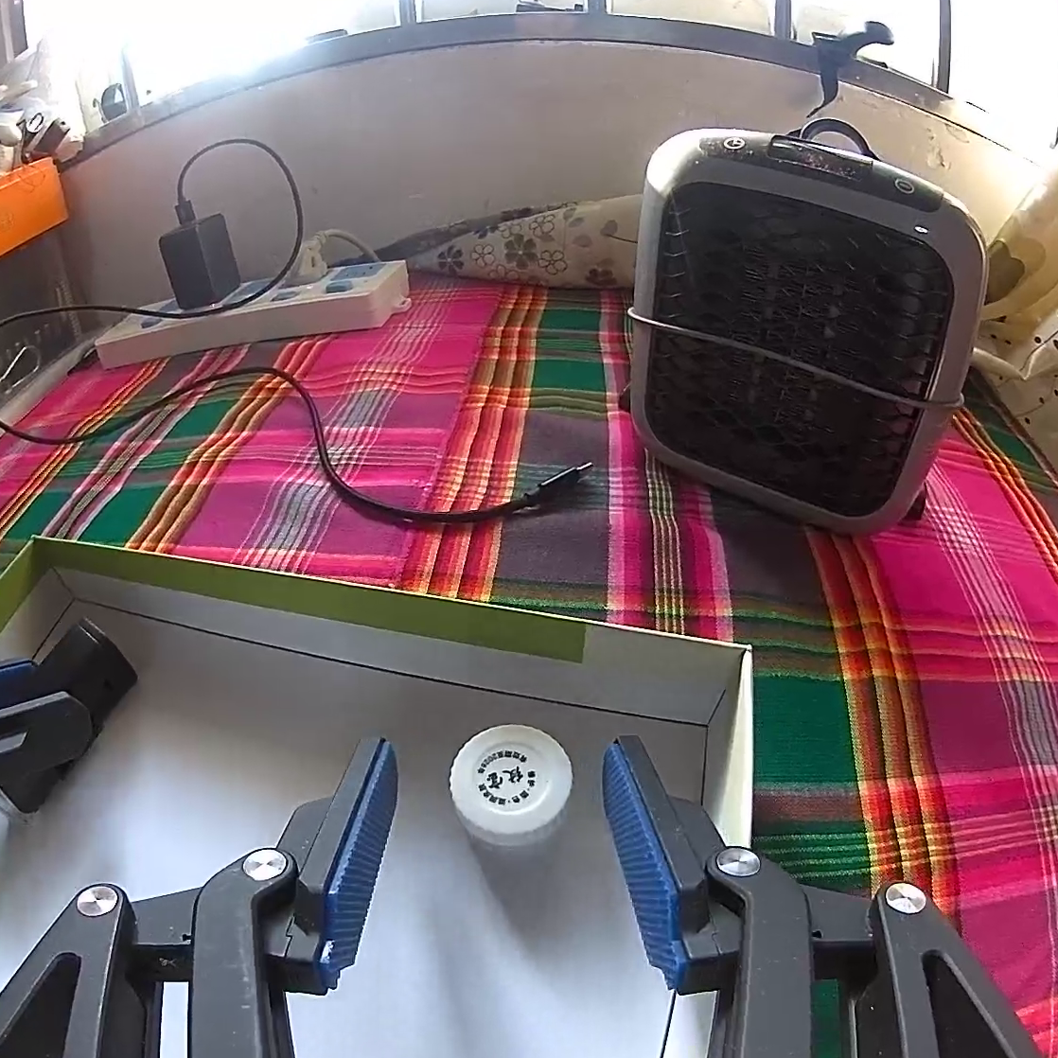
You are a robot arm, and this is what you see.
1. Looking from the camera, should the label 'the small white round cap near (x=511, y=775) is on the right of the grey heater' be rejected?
Yes.
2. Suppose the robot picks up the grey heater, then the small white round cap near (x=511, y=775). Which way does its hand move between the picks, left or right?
Left.
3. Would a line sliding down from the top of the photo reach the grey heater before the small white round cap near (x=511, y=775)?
Yes.
